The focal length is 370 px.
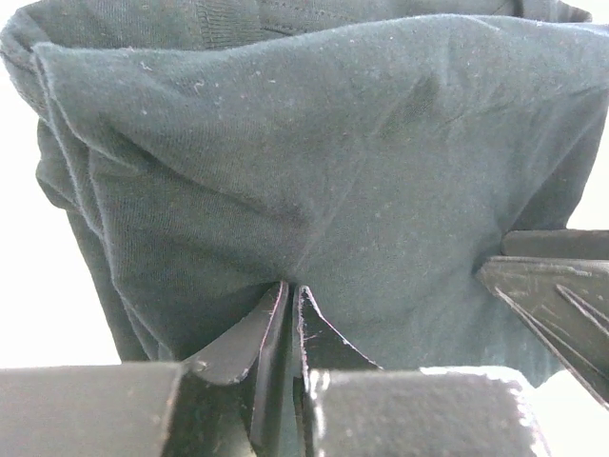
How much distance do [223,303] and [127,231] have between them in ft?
0.128

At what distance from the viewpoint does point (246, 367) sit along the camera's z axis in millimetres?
73

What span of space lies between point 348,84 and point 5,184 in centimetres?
10.5

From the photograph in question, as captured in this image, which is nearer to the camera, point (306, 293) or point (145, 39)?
point (145, 39)

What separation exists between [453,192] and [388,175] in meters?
0.045

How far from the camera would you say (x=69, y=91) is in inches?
3.19

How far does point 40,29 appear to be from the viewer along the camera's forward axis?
0.310ft

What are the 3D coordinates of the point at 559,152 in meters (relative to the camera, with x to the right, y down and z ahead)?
(0.144, -0.046, 0.213)

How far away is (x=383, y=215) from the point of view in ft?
0.526

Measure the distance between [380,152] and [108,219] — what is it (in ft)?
0.330

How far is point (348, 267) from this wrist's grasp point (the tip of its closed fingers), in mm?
28

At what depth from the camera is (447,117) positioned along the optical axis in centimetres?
15.3

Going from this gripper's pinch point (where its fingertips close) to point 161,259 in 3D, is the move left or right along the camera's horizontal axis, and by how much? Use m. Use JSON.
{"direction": "left", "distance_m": 0.036}

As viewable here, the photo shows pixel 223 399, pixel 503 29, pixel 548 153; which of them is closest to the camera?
pixel 223 399

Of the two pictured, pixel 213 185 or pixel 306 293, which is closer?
pixel 213 185

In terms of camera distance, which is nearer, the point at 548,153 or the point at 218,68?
the point at 218,68

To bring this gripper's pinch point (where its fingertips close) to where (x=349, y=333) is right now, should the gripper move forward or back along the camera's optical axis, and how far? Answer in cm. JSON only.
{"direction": "forward", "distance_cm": 2.2}

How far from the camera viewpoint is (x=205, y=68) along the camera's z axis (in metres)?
0.097

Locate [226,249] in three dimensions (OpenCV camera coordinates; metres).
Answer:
(-0.027, 0.006, 0.118)

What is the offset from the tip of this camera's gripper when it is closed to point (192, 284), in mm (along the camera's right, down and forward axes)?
(-29, -8, -31)

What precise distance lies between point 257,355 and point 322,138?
0.072m

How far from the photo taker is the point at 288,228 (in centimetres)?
12.6

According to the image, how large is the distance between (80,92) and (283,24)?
7.5 centimetres

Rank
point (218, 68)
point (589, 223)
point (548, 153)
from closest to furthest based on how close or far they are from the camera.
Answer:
point (218, 68) → point (548, 153) → point (589, 223)

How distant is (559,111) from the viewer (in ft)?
0.641

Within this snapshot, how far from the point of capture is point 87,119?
0.084 metres

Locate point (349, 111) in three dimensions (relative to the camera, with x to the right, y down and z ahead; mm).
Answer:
(13, -39, 120)
